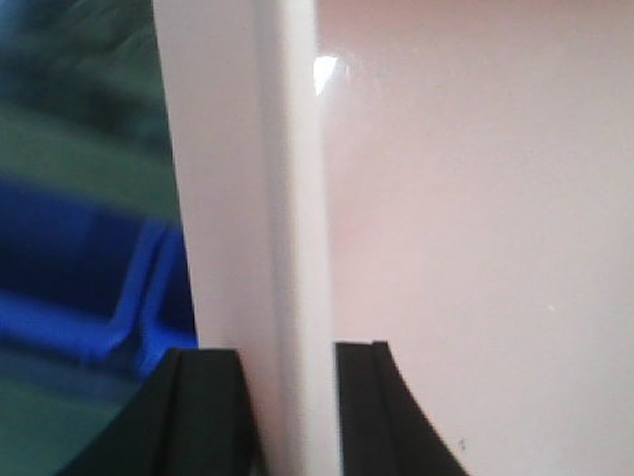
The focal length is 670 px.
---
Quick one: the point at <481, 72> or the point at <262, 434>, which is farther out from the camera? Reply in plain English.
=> Comparing how far the point at <262, 434> and the point at <481, 72> are from the camera, the farther is the point at <481, 72>.
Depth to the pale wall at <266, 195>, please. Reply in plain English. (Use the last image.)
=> The distance between the lens and the pale wall at <266, 195> is 90mm.
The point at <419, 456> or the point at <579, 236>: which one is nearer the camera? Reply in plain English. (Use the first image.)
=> Looking at the point at <419, 456> and the point at <579, 236>, the camera sits closer to the point at <419, 456>.
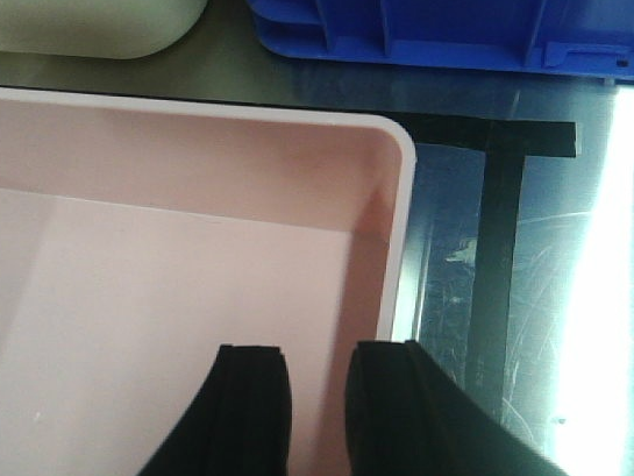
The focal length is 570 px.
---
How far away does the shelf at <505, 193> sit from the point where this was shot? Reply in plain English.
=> The depth at the shelf at <505, 193> is 280mm.
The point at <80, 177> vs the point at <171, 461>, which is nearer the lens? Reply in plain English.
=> In the comparison between the point at <80, 177> and the point at <171, 461>, the closer to the camera is the point at <171, 461>.
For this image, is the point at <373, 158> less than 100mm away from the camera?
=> no
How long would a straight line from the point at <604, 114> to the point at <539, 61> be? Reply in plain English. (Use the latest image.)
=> The distance of the point at <604, 114> from the point at <539, 61> is about 41mm.
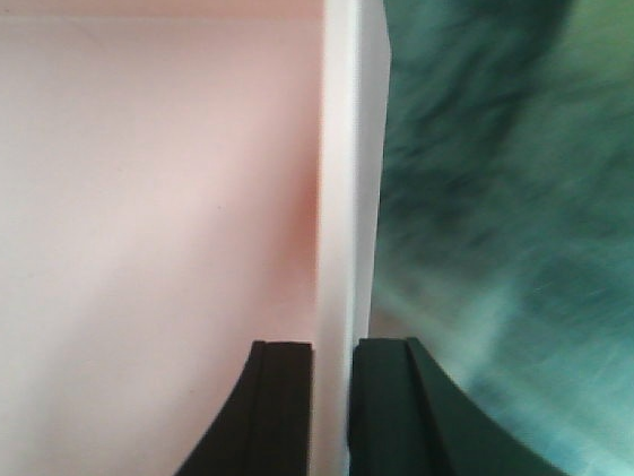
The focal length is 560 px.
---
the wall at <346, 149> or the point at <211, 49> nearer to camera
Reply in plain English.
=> Checking the wall at <346, 149> against the point at <211, 49>, the one with less depth is the wall at <346, 149>.
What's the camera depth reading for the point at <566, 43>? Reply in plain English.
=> The camera is separated from the point at <566, 43> by 266mm.
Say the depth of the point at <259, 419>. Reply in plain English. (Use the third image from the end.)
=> The point at <259, 419> is at a depth of 95mm.
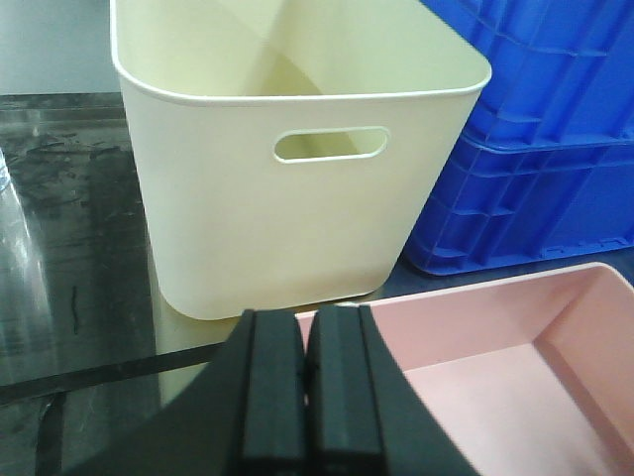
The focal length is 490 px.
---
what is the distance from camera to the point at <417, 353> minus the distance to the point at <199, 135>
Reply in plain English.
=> The point at <417, 353> is more remote from the camera than the point at <199, 135> by 116mm.
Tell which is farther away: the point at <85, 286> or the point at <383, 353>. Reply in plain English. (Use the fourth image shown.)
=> Measured from the camera, the farther of the point at <85, 286> and the point at <383, 353> is the point at <85, 286>.
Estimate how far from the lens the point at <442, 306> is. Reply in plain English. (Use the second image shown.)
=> The distance between the lens and the point at <442, 306> is 266mm.
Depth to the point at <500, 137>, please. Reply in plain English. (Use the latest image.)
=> In camera coordinates, the point at <500, 137> has a depth of 397mm.
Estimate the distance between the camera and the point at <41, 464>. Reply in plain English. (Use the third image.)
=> The point at <41, 464> is at a depth of 202mm.
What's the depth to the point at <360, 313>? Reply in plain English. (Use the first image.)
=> Looking through the camera, the point at <360, 313> is about 190mm away.
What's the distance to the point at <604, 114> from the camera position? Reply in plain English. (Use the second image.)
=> By my estimate, the point at <604, 114> is 285mm from the camera.
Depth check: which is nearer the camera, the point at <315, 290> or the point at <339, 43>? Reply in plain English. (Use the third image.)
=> From the camera's viewpoint, the closer of the point at <315, 290> and the point at <339, 43> is the point at <339, 43>.
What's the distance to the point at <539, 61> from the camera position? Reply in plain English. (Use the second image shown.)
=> The picture puts the point at <539, 61> at a depth of 288mm.
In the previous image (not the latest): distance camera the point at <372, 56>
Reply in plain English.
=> In camera coordinates, the point at <372, 56> has a depth of 157mm.
